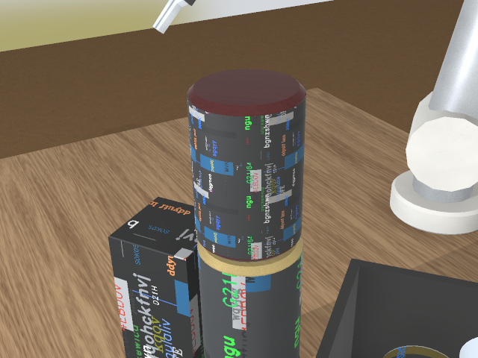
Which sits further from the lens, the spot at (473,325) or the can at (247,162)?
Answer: The spot at (473,325).
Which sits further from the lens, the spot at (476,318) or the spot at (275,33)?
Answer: The spot at (275,33).
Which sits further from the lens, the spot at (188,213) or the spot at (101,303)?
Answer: The spot at (101,303).
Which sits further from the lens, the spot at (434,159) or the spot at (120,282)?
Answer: The spot at (434,159).
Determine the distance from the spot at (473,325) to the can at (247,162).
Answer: Around 12.2 inches.
